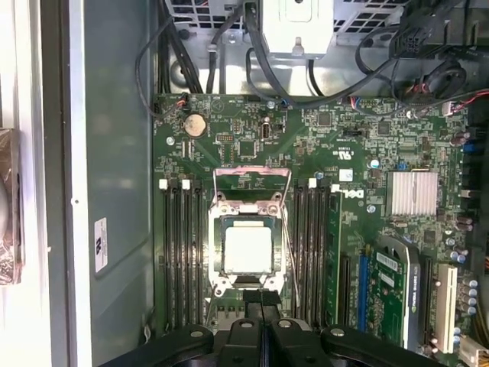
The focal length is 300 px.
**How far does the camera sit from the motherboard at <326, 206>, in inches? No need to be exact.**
About 12 inches

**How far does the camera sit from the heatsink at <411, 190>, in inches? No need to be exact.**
About 11 inches

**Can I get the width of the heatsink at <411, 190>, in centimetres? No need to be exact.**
About 5 centimetres

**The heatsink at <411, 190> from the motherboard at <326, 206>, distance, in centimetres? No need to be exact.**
About 8 centimetres

